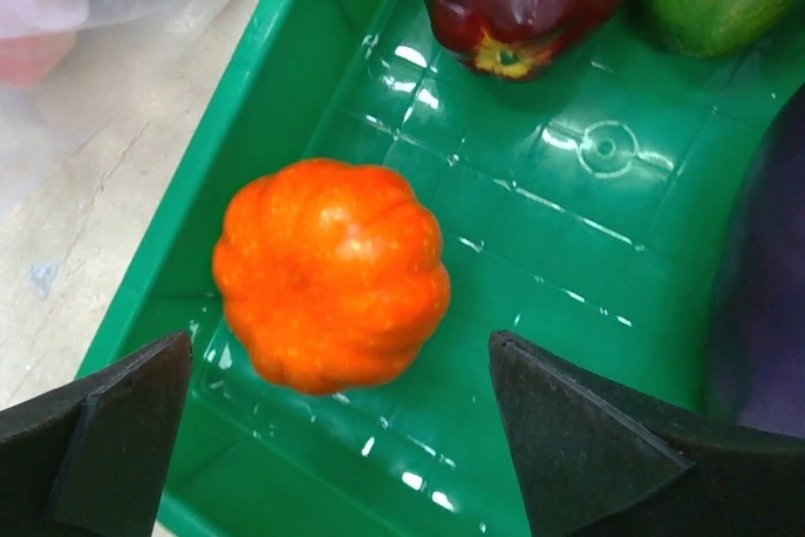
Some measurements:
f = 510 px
> If you had to point to where the green tray at (573, 168) isn't, would you point right or left of centre?
a: left b: right
a
> Compared with the spot now at the image centre, does the purple eggplant at (770, 348) slip out of the picture earlier or later when the camera turns right?
a: later b: earlier
a
> Suppose the image is mirrored across its horizontal midline. Is the purple eggplant at (770, 348) then left or right of centre?
a: left b: right
b
